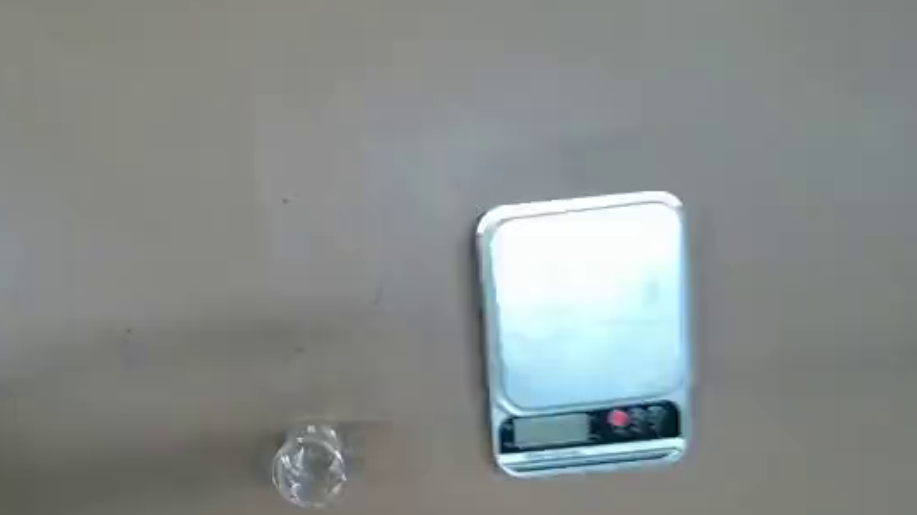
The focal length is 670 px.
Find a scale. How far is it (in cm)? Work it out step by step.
Location: (581, 274)
Opposite edges: (578, 199), (598, 469)
Apparent size = √((598 - 578)² + (469 - 199)²) = 271 px
True size ≈ 20.6 cm
Depth = focal length · true size / apparent size = 670 · 20.6 / 271 = 50.9 cm
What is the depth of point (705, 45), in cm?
47.7
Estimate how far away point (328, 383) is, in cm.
51.6
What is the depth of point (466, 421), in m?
0.520
